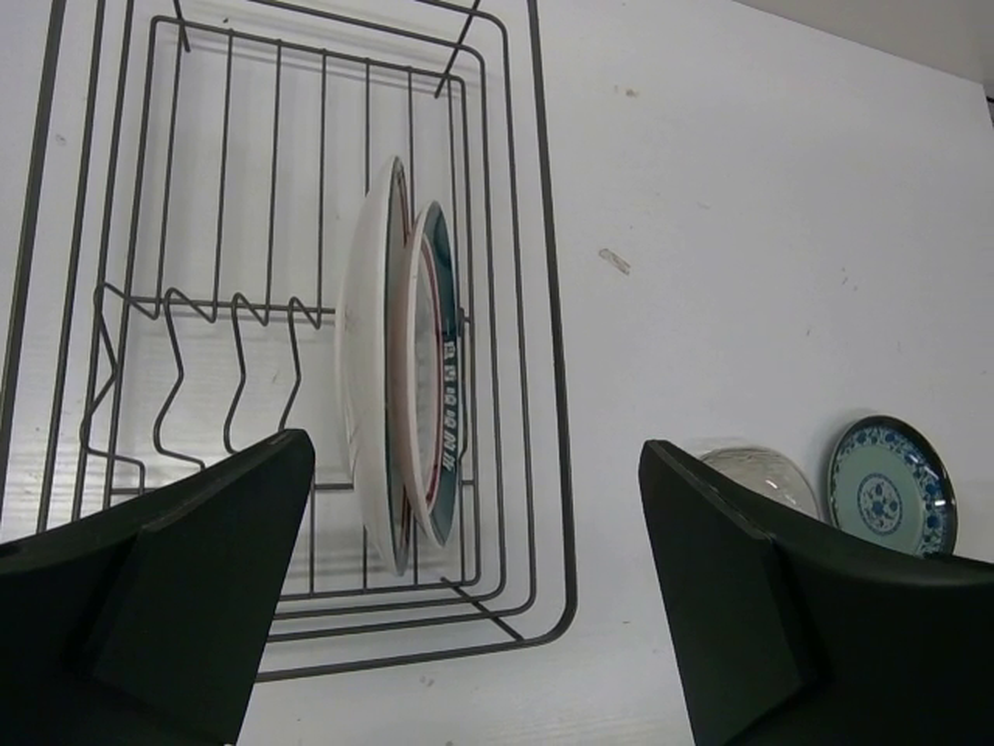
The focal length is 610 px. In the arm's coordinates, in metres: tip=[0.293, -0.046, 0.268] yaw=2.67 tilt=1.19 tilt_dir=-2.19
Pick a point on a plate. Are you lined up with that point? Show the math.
Plate: pixel (378, 241)
Where the gripper would land, going straight down: (397, 482)
Offset right in the image ≈ -0.019 m
Offset up in the image ≈ 0.080 m
Image right, in the arm's axes = (cos(yaw), sin(yaw)) = (cos(2.67), sin(2.67)) = (-0.891, 0.454)
Image up, in the arm's axes = (-sin(yaw), cos(yaw)) = (-0.454, -0.891)
Move = offset right × image right + offset up × image up = -0.019 × (-0.891, 0.454) + 0.080 × (-0.454, -0.891) = (-0.019, -0.080) m
New position = tip + move = (0.293, -0.046) + (-0.019, -0.080) = (0.274, -0.126) m
Length of the move = √((-0.019)² + (-0.080)²) = 0.082 m
Lined up (within 0.02 m)? 0.082 ≥ 0.02, so no
